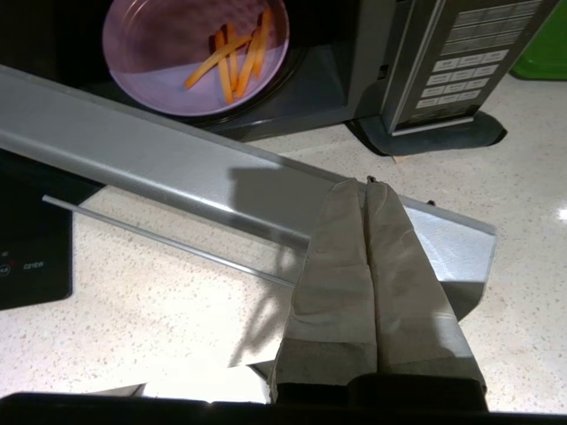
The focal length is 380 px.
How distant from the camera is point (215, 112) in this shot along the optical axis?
1.282 ft

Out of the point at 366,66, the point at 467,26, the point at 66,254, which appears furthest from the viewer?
the point at 66,254

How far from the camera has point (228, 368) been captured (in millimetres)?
402

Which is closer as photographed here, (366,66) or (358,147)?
(366,66)

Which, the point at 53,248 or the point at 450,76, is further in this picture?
the point at 53,248

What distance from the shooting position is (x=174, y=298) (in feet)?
1.409

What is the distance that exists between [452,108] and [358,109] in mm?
101

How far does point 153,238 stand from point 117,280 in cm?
6.0

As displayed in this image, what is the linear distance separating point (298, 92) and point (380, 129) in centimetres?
10.6

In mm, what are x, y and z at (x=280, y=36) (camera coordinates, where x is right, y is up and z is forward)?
(-3, 187, 404)

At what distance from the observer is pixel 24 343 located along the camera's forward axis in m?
0.432

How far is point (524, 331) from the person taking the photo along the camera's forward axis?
38.2cm

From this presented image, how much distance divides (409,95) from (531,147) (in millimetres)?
208

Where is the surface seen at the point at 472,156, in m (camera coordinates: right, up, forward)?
(0.230, 0.068, 0.439)

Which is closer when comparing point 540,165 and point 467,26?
point 467,26

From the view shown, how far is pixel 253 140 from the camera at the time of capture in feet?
1.481

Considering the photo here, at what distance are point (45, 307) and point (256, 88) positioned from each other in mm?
333

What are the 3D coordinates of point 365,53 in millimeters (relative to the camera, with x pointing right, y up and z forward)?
(73, 141, 330)

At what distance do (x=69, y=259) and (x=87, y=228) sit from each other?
39mm

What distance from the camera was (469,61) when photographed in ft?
0.993

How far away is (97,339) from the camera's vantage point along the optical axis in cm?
42.5

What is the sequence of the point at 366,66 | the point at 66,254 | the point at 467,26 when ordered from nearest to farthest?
the point at 467,26 → the point at 366,66 → the point at 66,254

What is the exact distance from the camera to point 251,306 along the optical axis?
16.45 inches
